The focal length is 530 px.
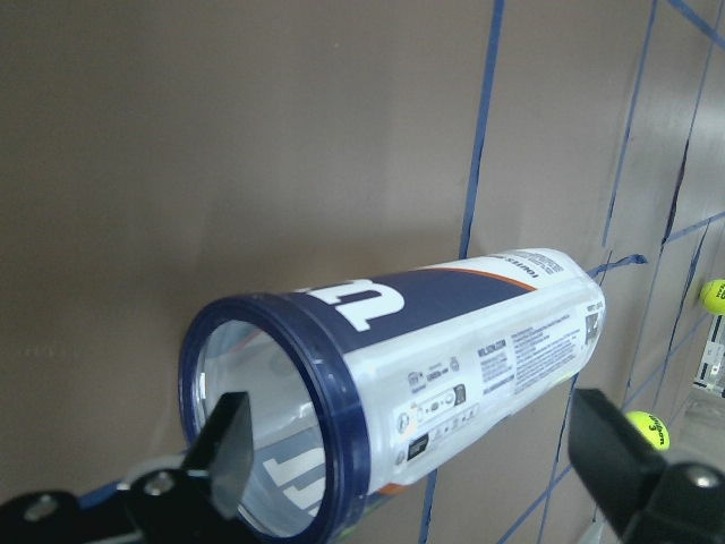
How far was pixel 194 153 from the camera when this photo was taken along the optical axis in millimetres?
163

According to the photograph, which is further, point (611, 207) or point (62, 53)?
point (611, 207)

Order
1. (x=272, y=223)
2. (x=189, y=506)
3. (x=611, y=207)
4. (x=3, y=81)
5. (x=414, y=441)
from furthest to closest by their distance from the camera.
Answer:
(x=611, y=207) > (x=272, y=223) > (x=414, y=441) > (x=3, y=81) > (x=189, y=506)

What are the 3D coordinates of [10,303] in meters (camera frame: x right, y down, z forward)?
(-0.093, 0.008, 0.136)

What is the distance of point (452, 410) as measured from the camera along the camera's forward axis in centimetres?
16.6

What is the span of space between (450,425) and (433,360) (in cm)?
2.2

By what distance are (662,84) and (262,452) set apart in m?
0.495

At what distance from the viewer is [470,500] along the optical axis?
40.3 cm

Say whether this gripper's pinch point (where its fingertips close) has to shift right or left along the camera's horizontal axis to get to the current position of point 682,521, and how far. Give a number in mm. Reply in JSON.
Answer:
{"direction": "right", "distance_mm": 37}

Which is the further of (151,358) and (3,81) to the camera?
(151,358)

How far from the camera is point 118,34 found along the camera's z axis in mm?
138

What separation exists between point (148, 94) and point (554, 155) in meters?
0.279

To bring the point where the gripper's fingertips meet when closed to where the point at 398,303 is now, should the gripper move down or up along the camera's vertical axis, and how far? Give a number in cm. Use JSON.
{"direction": "up", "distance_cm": 2.8}

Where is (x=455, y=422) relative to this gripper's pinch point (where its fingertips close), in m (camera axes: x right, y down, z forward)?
(0.015, 0.010, 0.010)

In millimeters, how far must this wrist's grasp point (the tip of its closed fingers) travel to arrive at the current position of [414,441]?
13

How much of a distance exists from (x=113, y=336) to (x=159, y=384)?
2.5 cm

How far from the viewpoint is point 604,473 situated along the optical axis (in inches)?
4.81

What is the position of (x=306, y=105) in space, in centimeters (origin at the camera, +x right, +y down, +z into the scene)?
(-2.3, -5.9, 19.0)

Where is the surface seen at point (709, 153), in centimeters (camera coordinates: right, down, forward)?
(46.1, -15.9, 72.1)

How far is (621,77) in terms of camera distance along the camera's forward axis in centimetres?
40.8

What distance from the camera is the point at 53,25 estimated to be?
12.7cm

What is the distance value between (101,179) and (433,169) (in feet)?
0.509

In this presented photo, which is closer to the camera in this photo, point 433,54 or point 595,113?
point 433,54

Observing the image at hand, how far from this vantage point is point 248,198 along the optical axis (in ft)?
0.597

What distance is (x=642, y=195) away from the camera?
0.532 meters

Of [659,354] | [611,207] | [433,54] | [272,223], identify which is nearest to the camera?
[272,223]

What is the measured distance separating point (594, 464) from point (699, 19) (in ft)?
1.853
